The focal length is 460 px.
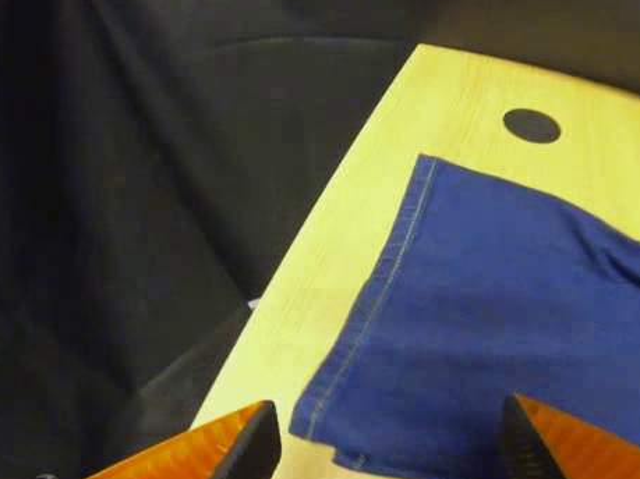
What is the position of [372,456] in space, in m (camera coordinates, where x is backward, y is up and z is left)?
(-0.180, -0.112, -0.020)

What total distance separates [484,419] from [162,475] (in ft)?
0.498

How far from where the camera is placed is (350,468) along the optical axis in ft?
0.583

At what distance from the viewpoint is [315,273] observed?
25.9 cm

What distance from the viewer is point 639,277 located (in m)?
0.216

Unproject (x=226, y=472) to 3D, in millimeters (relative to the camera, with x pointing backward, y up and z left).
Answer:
(-95, -65, 26)

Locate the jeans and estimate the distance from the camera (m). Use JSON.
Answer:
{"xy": [616, 333], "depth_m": 0.203}

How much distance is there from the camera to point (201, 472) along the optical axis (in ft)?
0.309

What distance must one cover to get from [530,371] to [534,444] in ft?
0.366

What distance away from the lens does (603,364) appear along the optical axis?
7.57 inches

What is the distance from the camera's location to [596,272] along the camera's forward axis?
0.230m

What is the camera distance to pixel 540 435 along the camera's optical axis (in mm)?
101

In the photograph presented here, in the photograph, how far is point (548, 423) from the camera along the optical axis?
10.7 centimetres
